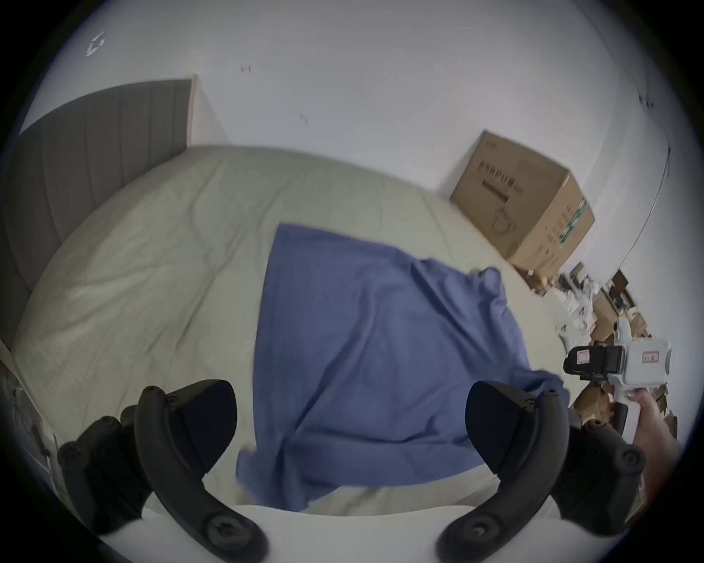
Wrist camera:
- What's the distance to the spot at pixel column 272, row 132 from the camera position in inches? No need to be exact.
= 31
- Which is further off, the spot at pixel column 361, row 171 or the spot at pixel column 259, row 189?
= spot at pixel column 361, row 171
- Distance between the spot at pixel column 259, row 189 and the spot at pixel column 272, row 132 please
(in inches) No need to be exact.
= 23
